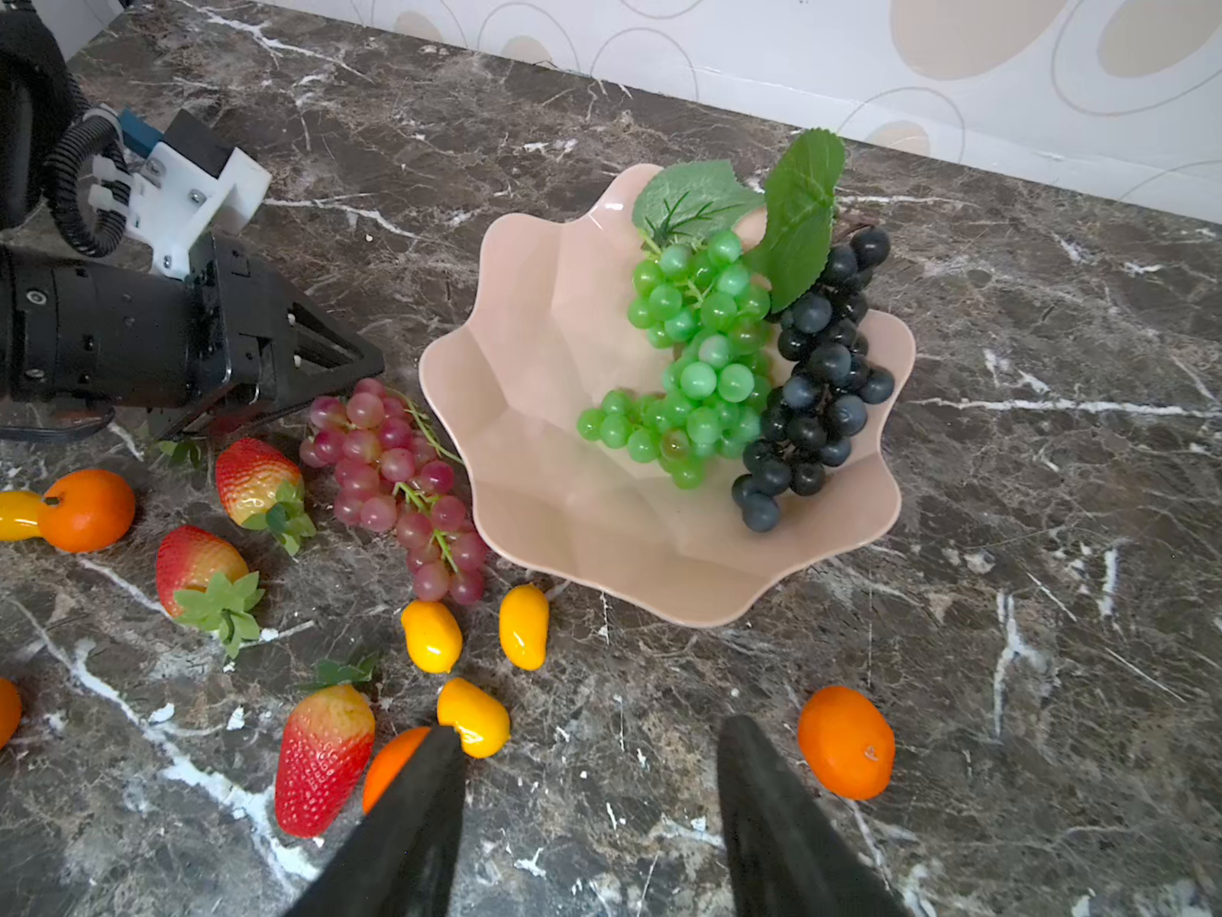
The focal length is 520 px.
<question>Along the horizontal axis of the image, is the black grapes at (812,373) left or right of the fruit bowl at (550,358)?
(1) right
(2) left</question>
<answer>(1) right</answer>
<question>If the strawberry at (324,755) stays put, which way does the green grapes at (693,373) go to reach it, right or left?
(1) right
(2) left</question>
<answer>(2) left</answer>
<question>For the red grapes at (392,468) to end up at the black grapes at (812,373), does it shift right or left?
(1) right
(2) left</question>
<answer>(1) right</answer>
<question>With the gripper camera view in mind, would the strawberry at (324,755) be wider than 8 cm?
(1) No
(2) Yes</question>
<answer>(1) No</answer>
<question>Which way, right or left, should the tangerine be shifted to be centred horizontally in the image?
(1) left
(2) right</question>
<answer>(1) left</answer>
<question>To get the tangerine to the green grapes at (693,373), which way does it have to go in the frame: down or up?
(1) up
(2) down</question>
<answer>(1) up</answer>
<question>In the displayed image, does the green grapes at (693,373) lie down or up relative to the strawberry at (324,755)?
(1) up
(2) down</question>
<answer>(1) up</answer>
